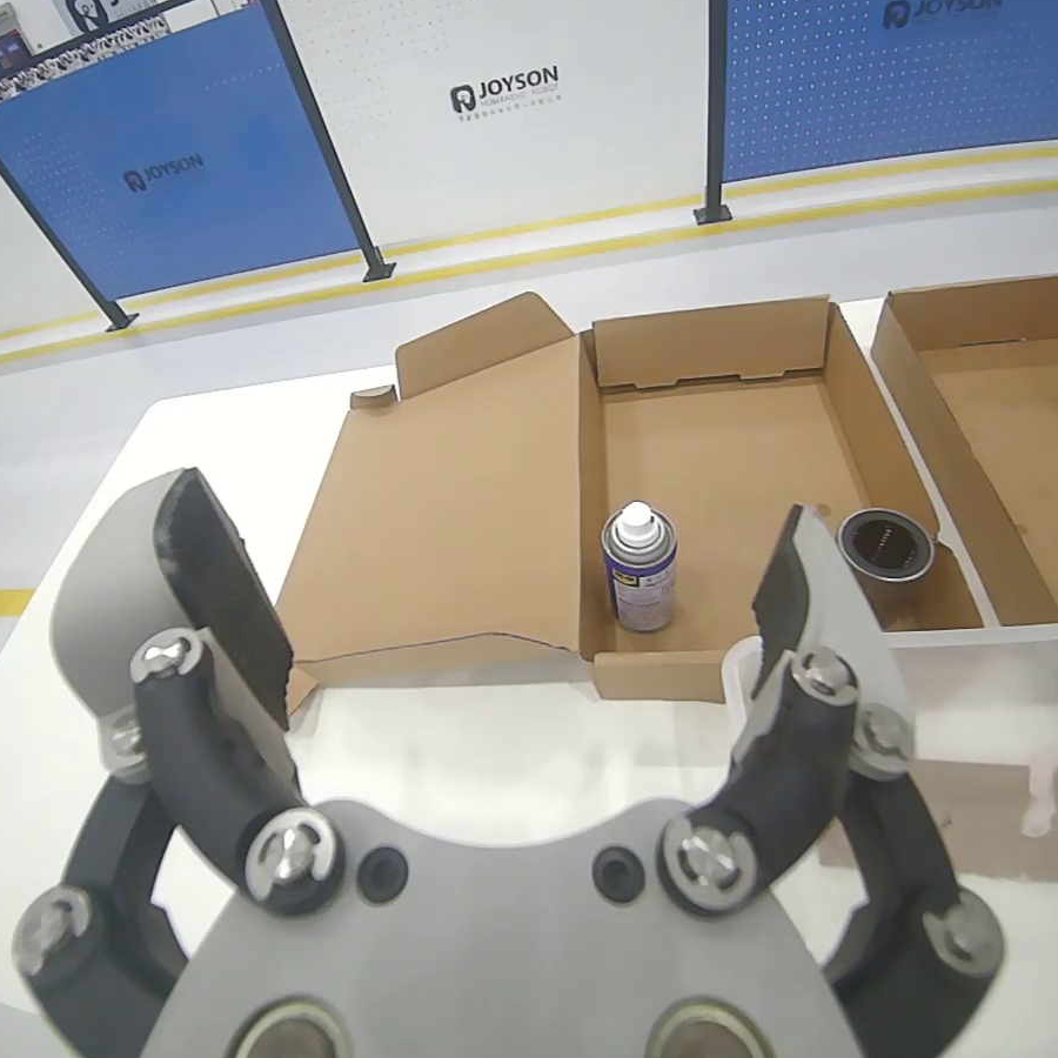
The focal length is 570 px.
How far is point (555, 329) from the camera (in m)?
0.52
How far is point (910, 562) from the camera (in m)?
0.31
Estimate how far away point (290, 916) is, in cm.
5.7
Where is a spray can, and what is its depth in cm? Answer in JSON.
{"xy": [638, 541], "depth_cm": 32.1}
